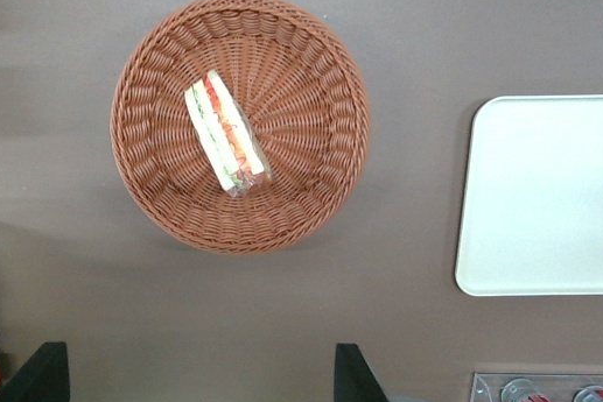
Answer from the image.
Q1. To line up with the gripper, should the round reddish-brown basket near (311, 60) travel right or left across the picture?
A1. left

Q2. Would the fingertips move past the sandwich with the gripper advancing 7 inches?
A2. no

Q3. How far should the sandwich near (225, 132) move left/right, up/down and forward/back, in the camera's frame, to reach where the round reddish-brown basket near (311, 60) is?
A3. 3.8 inches right / 3.6 inches up / 1.9 inches forward

